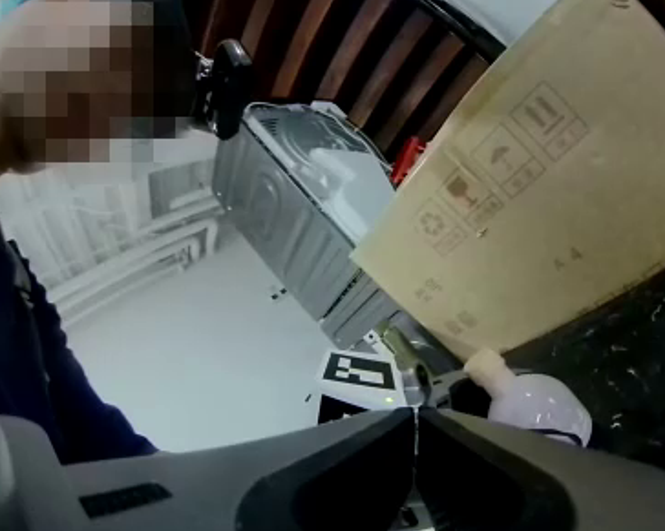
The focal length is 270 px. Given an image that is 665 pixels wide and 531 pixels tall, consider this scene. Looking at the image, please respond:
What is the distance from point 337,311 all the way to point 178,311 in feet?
6.21

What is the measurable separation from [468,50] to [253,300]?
2.68 m

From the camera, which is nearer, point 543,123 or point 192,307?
point 543,123

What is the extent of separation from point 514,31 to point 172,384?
10.110 ft

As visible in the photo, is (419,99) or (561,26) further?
(419,99)

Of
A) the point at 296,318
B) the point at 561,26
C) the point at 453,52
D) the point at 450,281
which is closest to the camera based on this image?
the point at 561,26

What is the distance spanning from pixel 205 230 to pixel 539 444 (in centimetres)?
274.1

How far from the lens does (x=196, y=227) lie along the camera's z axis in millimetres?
2367

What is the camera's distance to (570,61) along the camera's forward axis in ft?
0.51

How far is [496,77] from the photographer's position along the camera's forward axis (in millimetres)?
206

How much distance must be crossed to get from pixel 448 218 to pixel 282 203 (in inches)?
30.59

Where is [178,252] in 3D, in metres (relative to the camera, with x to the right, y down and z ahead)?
(-1.367, -0.110, 2.439)

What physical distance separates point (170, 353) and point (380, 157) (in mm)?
2169

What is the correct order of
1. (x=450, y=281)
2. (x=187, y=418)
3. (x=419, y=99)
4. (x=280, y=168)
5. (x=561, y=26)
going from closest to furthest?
(x=561, y=26) < (x=450, y=281) < (x=280, y=168) < (x=419, y=99) < (x=187, y=418)

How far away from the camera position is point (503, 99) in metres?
0.21

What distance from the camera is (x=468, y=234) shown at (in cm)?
30.6

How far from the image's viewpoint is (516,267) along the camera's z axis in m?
0.29

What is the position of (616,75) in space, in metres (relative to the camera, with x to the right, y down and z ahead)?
(0.243, -0.184, 0.133)

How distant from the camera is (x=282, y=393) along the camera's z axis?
7.492 ft

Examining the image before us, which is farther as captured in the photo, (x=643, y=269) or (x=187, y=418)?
(x=187, y=418)

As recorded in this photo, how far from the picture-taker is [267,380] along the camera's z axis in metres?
2.31

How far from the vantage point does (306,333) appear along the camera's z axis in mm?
2656

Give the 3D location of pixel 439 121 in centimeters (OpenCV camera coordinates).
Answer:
(76.7, -113.3, 186.7)
